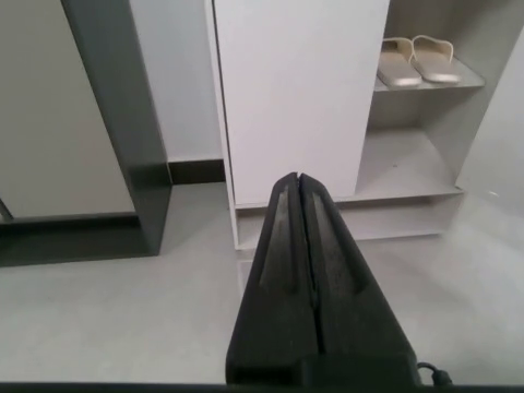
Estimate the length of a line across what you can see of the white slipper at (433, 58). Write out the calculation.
True size: about 7.5 cm
Edges: (412, 58), (451, 58)
Size in pixels = 451 - 412 = 39 px
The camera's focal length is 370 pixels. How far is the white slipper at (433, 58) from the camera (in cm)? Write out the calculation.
Depth = focal length * true size / size in pixels = 370 * 7.5 / 39 = 71.2 cm
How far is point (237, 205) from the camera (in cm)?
71.3
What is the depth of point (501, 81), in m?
0.58
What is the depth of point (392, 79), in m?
0.63
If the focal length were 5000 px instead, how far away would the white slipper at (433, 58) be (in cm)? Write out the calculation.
Depth = focal length * true size / size in pixels = 5000 * 7.5 / 39 = 961.5 cm
